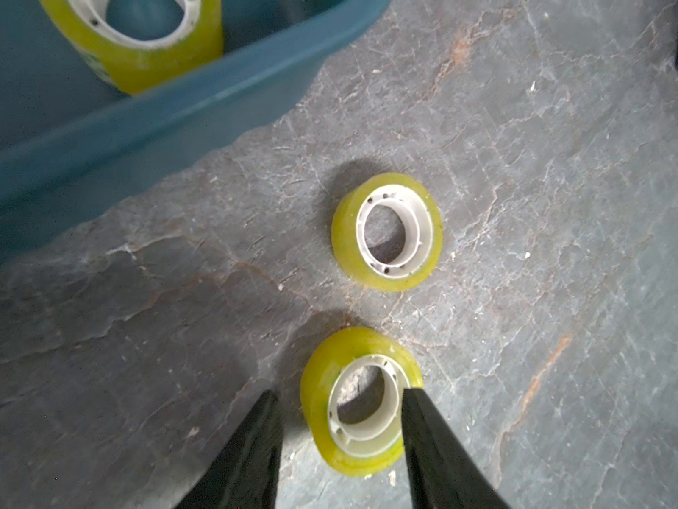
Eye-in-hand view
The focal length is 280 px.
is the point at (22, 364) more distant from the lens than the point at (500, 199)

No

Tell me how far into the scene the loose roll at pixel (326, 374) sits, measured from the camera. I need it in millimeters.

I'd estimate 108 mm.

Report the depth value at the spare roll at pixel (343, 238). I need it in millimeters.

About 115 mm.

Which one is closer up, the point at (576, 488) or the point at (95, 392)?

The closer one is the point at (95, 392).

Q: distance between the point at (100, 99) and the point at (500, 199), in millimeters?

Around 183 mm.

